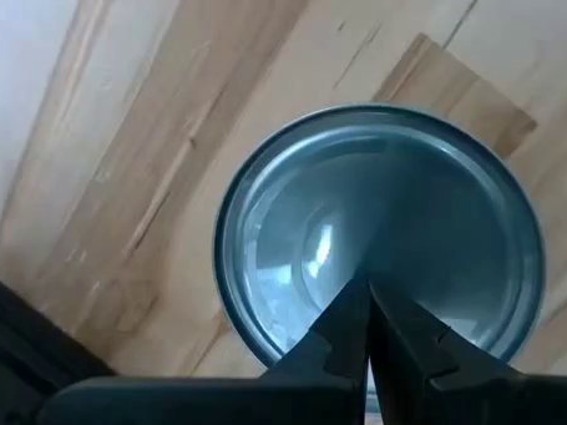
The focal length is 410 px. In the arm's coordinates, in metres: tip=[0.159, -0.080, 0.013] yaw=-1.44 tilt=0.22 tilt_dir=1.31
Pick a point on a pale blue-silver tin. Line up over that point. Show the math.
Pale blue-silver tin: at (344, 224)
Spot straight below the gripper: (381, 260)
Error right in the image ≈ -0.011 m
Error up in the image ≈ 0.016 m
Image right, in the arm's axes = (cos(yaw), sin(yaw)) = (cos(-1.44), sin(-1.44)) = (0.130, -0.991)
Image up, in the arm's axes = (-sin(yaw), cos(yaw)) = (0.991, 0.130)
Move = error right * image right + error up * image up = -0.011 * (0.130, -0.991) + 0.016 * (0.991, 0.130) = (0.014, 0.013) m
Goal = tip + move = (0.159, -0.080) + (0.014, 0.013) = (0.173, -0.067) m
Distance to move = sqrt(0.014^2 + 0.013^2) = 0.019 m
Lined up already (within 0.02 m)? 0.019 < 0.02, so yes
